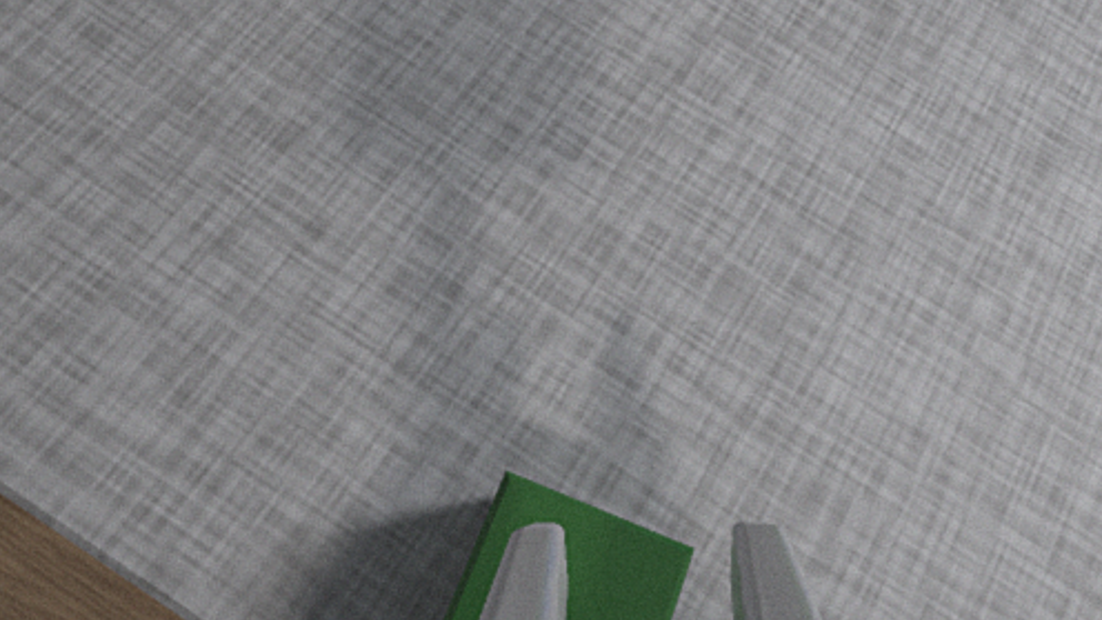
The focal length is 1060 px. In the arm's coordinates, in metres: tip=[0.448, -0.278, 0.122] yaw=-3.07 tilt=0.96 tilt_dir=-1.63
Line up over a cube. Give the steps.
Cube: pixel (603, 601)
Spot straight below the gripper: (576, 585)
Offset right in the picture: about 0.005 m
Offset up in the picture: about -0.003 m
Picture right, in the arm's axes = (cos(yaw), sin(yaw)) = (cos(-3.07), sin(-3.07)) = (-0.997, -0.072)
Picture up, in the arm's axes = (-sin(yaw), cos(yaw)) = (0.072, -0.997)
Move = offset right * picture right + offset up * picture up = 0.005 * (-0.997, -0.072) + (-0.003) * (0.072, -0.997) = (-0.005, 0.003) m
New position = tip + move = (0.448, -0.278) + (-0.005, 0.003) = (0.443, -0.275) m
Distance to move = sqrt((-0.005)^2 + 0.003^2) = 0.006 m
Lined up before moving (within 0.02 m)? 0.006 < 0.02, so yes
